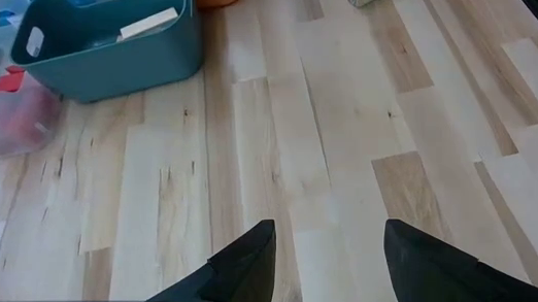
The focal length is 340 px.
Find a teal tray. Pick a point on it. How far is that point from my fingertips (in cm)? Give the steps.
Where the fingertips would meet: pixel (330, 237), depth ≈ 11.0 cm
Teal tray: pixel (95, 68), depth ≈ 37.2 cm
Ahead = object depth - fingertip depth = 37.2 - 11.0 = 26.2 cm
Right of the fingertips ≈ -23.9 cm
Down from the fingertips ≈ -14.3 cm
Total distance = √(ahead² + right² + down²) = √(26.2² + (-23.9)² + (-14.3)²) = 38.2 cm
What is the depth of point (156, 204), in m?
0.343
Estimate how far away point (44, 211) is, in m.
0.360
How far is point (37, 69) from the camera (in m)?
0.360
